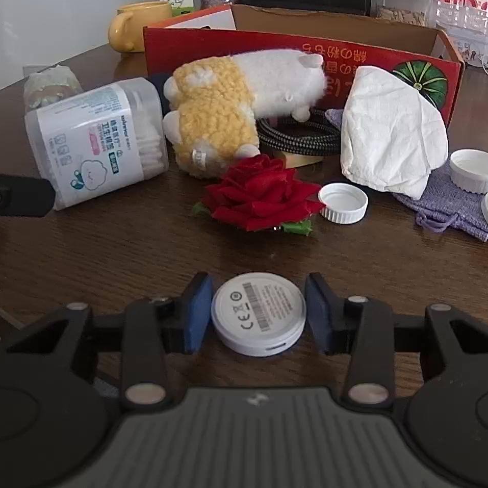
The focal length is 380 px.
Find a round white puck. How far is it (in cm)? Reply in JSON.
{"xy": [258, 312], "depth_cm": 13.6}
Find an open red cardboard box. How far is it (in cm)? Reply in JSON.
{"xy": [379, 57], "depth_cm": 30.6}
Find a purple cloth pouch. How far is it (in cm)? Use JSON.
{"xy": [457, 208], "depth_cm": 21.5}
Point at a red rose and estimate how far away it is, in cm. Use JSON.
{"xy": [263, 193], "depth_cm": 18.9}
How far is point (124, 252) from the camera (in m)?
0.19
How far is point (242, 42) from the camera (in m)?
0.34
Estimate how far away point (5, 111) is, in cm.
38.0
